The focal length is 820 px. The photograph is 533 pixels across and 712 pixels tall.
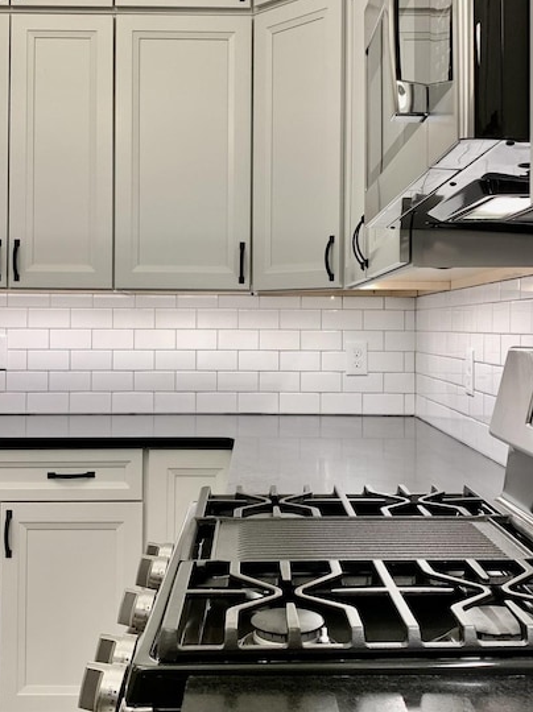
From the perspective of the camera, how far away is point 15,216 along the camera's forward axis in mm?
2680

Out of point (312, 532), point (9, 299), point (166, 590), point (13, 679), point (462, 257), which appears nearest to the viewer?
point (166, 590)

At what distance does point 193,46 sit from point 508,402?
1782 mm

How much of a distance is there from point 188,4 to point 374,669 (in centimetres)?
239

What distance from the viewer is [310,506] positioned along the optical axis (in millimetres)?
1447

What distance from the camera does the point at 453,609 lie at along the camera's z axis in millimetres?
856

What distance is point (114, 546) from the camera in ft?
8.06

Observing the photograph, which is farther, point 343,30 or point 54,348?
point 54,348

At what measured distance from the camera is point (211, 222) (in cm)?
270

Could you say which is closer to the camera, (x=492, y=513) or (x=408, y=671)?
(x=408, y=671)

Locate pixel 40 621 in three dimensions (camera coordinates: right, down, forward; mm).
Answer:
(-663, 776, 2448)

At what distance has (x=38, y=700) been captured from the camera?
2.45 meters

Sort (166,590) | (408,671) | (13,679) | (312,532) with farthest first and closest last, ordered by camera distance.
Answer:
(13,679)
(312,532)
(166,590)
(408,671)

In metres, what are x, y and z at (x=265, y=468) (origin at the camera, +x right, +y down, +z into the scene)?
(0.00, 0.26, 1.91)

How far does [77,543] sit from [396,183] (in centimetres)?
166

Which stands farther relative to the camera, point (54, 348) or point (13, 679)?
point (54, 348)

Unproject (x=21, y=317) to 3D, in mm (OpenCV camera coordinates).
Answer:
(-891, -143, 2985)

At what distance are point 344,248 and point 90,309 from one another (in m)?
1.03

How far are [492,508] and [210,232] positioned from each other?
156 centimetres

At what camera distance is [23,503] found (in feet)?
8.00

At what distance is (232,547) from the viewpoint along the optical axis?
3.80 ft

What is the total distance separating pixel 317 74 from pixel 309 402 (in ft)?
3.80

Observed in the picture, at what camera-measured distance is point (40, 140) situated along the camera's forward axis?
8.77ft
